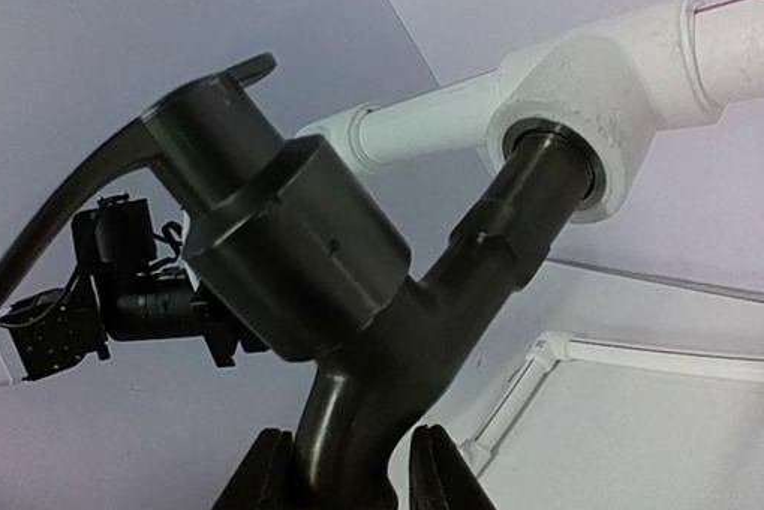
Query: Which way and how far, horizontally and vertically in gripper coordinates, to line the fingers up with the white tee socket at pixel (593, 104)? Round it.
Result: Move the gripper 0.05 metres right and 0.06 metres up.
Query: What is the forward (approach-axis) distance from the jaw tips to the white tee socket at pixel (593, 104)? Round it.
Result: Still 0.04 metres.
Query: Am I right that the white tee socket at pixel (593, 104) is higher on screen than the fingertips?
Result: Yes.
